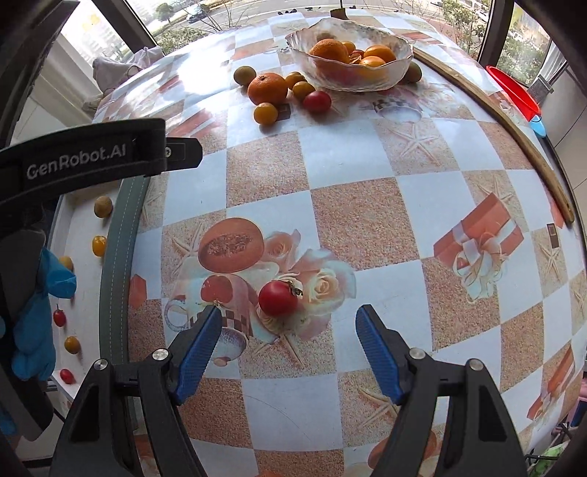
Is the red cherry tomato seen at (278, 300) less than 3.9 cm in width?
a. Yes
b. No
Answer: a. Yes
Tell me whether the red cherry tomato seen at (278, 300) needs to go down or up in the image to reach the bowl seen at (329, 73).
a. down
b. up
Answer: b. up
